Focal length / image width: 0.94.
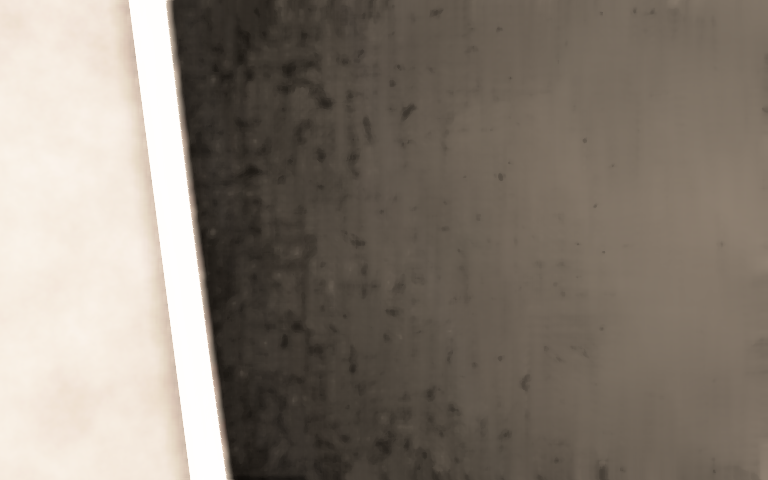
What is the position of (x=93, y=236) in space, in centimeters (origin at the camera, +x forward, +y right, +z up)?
(132.6, -53.2, 0.6)

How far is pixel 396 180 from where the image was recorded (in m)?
0.16

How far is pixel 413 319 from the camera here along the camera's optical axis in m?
0.16

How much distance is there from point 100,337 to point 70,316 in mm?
64

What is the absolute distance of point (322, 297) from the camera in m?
0.25

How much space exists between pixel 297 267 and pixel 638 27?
223 mm

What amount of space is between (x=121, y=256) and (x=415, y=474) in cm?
126.1

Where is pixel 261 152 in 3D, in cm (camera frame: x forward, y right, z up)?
(34.2, -5.8, 4.1)

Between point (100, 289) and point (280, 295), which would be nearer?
point (280, 295)

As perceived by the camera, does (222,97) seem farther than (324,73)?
Yes

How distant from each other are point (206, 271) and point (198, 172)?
0.476ft

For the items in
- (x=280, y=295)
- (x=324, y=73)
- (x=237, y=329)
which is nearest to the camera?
(x=324, y=73)

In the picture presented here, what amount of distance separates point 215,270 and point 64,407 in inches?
27.55

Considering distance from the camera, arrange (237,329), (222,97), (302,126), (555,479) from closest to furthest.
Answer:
(555,479) → (302,126) → (222,97) → (237,329)

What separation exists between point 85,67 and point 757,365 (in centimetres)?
148.1

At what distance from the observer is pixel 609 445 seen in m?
0.09

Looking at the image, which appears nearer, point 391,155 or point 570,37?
point 570,37

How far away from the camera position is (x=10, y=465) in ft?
4.02

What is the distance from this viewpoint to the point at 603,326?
3.53 inches

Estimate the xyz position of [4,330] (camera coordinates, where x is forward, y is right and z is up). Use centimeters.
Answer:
(125.9, -66.0, -15.7)

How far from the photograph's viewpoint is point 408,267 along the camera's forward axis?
15.8 centimetres

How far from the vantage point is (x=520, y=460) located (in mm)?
117

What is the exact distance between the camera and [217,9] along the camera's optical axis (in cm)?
44.1
